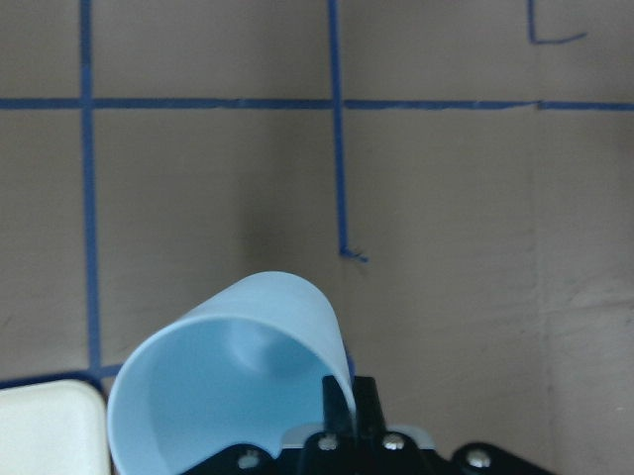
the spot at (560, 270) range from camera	0.55 m
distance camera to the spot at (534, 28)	0.55 m
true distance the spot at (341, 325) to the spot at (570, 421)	0.31 m
